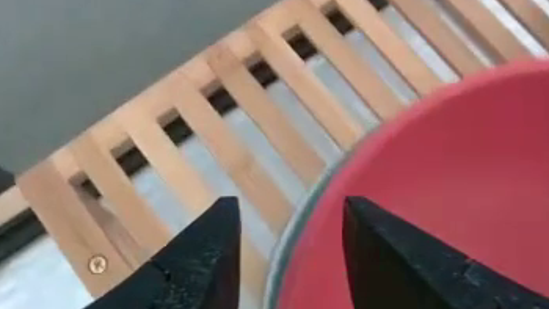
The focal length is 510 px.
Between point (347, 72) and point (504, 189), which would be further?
point (347, 72)

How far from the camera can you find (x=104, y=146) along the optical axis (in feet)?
0.820

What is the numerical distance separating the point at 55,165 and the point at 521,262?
8.20 inches

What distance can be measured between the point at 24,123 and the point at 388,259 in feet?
4.194

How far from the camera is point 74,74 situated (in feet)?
4.086

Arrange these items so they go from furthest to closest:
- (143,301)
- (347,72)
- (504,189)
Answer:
1. (347,72)
2. (504,189)
3. (143,301)

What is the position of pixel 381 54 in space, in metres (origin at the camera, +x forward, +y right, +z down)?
(0.299, 0.062, -0.059)

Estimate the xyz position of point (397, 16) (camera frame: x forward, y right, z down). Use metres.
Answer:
(0.313, 0.075, -0.085)

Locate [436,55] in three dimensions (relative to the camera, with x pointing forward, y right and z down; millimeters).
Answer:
(309, 97, -60)

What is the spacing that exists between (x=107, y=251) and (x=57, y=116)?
1080mm

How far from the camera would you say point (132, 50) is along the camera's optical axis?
128.4 centimetres

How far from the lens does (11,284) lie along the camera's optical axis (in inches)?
15.17

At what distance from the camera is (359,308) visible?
9.7cm

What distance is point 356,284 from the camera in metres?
0.097

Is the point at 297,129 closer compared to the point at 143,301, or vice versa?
the point at 143,301

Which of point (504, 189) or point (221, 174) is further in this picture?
point (221, 174)

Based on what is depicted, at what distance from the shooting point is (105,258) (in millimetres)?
238

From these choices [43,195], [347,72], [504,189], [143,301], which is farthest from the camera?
[347,72]

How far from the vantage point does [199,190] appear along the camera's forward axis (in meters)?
0.257

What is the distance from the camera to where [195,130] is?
0.866 ft

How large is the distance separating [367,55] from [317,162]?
0.076 m

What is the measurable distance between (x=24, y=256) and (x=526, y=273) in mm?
352

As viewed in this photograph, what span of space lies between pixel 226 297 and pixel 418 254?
30 millimetres
